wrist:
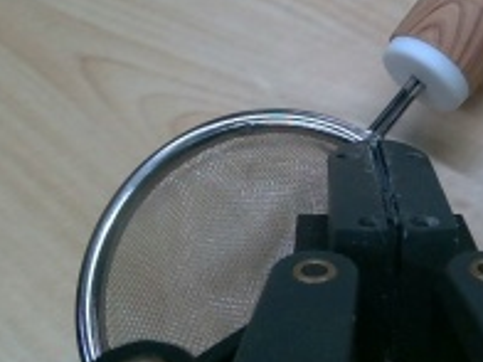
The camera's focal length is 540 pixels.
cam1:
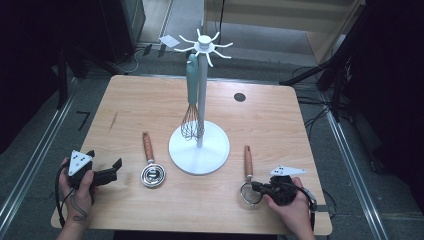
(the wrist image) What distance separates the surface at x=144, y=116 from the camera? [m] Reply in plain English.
The surface at x=144, y=116 appears at a camera distance of 0.164 meters.
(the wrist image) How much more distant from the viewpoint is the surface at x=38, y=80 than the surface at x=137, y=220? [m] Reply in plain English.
Behind the surface at x=137, y=220, at a greater camera distance, sits the surface at x=38, y=80, by 0.053 meters.
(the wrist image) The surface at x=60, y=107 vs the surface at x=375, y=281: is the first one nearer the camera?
No
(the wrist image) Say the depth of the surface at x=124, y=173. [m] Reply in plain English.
The surface at x=124, y=173 sits 0.160 meters from the camera.
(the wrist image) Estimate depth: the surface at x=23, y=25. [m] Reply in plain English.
The distance from the camera to the surface at x=23, y=25 is 0.204 meters.
